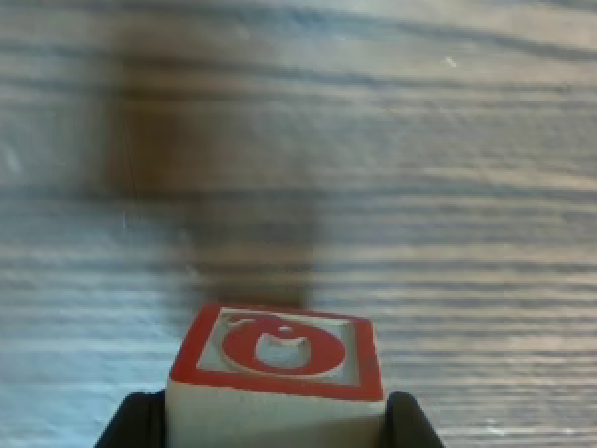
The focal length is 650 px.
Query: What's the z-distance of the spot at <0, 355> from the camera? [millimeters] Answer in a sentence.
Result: The depth of the spot at <0, 355> is 126 mm.
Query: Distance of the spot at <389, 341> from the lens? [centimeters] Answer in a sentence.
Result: Measured from the camera, the spot at <389, 341> is 14.2 cm away.
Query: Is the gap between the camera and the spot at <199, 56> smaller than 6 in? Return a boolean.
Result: True
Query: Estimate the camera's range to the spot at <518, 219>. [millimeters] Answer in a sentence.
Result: The distance from the camera to the spot at <518, 219> is 140 mm.
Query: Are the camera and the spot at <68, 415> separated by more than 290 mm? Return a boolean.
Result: False
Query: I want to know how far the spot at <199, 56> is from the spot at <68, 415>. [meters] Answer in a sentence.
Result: The straight-line distance between the spot at <199, 56> and the spot at <68, 415> is 0.079 m.
